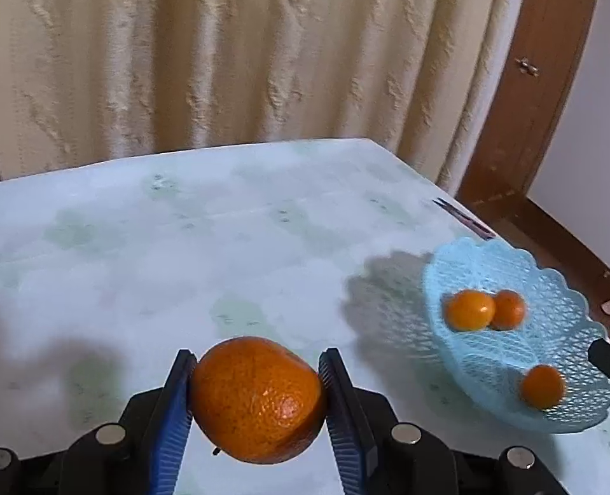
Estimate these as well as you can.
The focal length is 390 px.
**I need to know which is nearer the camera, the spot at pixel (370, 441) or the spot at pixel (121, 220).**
The spot at pixel (370, 441) is the nearer one.

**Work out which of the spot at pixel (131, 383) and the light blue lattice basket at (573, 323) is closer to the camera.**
The spot at pixel (131, 383), it seems.

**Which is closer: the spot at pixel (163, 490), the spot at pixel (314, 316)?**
The spot at pixel (163, 490), it seems.

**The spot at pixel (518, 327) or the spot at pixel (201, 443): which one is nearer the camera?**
The spot at pixel (201, 443).

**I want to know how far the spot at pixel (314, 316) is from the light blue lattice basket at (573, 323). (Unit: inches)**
Roughly 10.7 inches.

